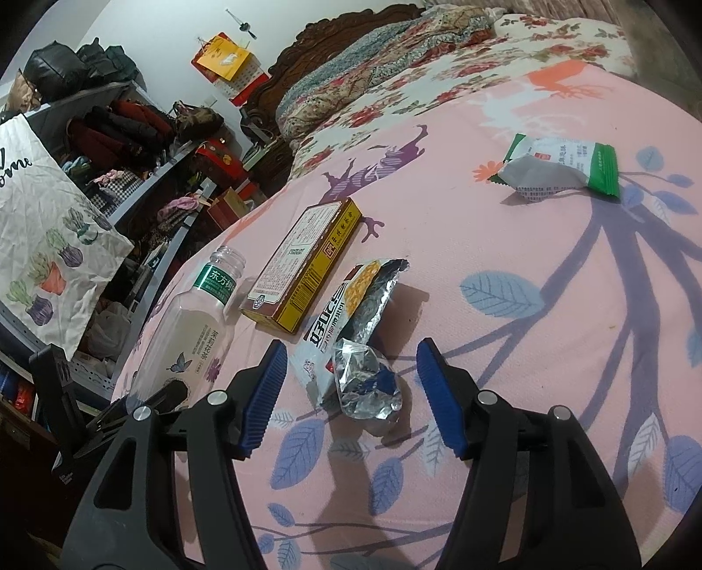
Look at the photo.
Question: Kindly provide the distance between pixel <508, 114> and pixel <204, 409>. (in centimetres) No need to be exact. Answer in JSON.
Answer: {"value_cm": 33}

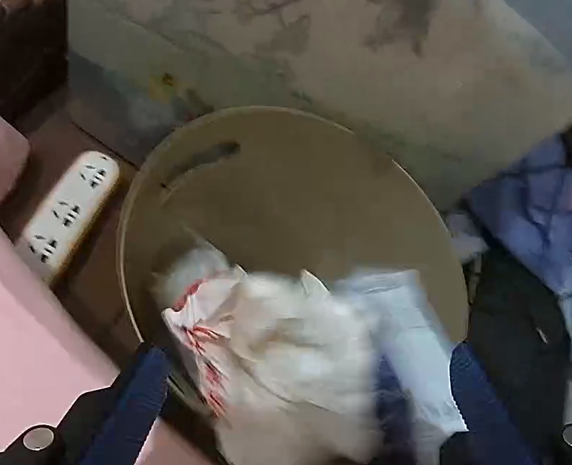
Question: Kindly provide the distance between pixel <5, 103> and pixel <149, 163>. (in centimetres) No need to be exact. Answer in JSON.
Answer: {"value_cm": 29}

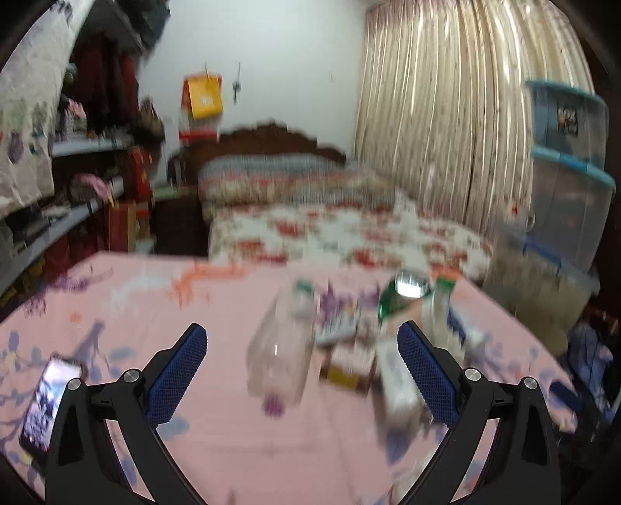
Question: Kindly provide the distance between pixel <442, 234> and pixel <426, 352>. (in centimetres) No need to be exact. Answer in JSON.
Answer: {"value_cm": 139}

